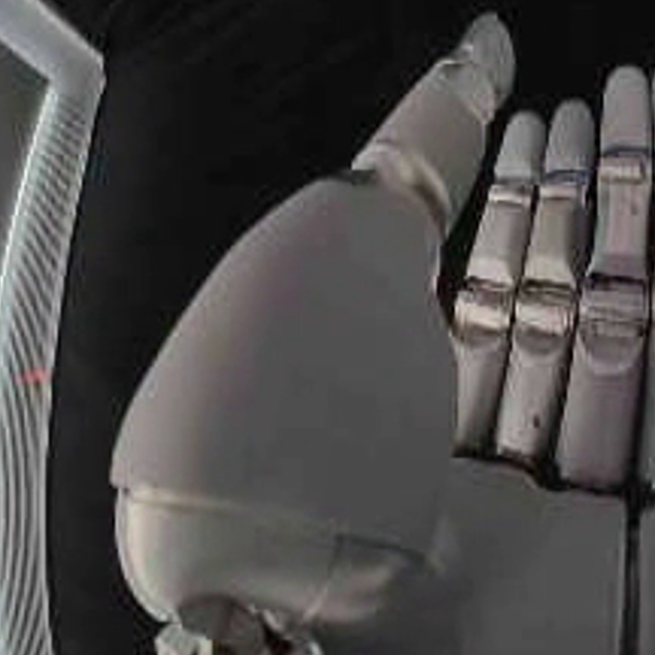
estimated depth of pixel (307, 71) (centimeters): 90.4
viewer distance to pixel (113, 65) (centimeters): 150.0
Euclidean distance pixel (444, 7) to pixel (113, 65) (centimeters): 144.7
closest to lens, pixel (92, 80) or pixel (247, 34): pixel (247, 34)
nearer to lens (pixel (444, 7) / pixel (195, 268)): pixel (444, 7)
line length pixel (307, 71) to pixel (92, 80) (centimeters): 110.8
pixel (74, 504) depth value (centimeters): 136.1
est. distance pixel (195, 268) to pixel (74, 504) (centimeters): 92.4
